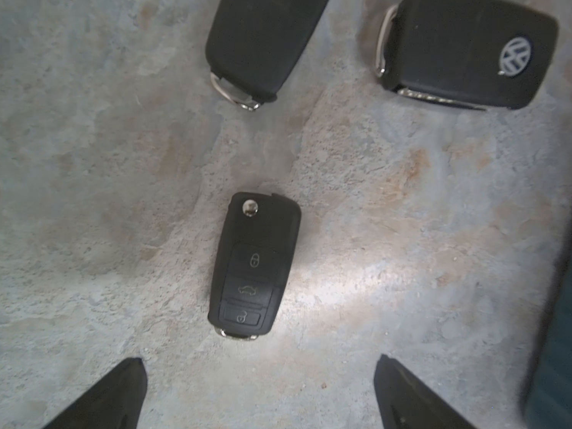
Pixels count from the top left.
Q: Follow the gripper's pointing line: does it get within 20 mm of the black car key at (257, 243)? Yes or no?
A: No
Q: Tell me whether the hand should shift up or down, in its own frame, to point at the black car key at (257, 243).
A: Up
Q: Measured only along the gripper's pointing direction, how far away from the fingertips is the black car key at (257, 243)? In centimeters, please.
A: 3.0 cm
